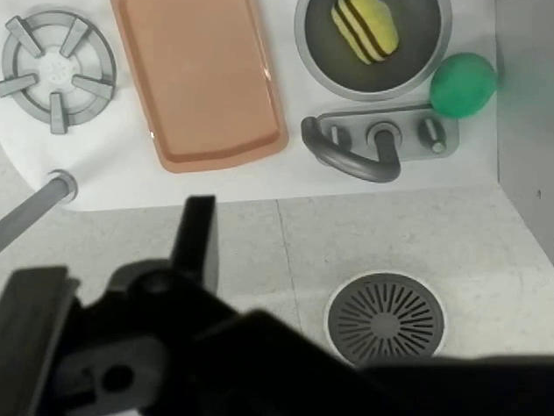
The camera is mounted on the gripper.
> If motion from the grey faucet's position to the green ball's position continued one more equal step, would it end up to the right or left of the green ball?
A: right
B: left
A
> With a horizontal ruler's zero at the left edge of the photo, which has the larger reading, the green ball or the grey faucet?
A: the grey faucet
B: the green ball
B
> Suppose the robot's fingers can barely span the green ball. Would they span the pink tray at <200, 61>?
A: yes
B: no
B
> Along a one-metre shelf, which could you line up more of, end to end: the pink tray at <200, 61> or the green ball?
A: the green ball
B: the pink tray
A
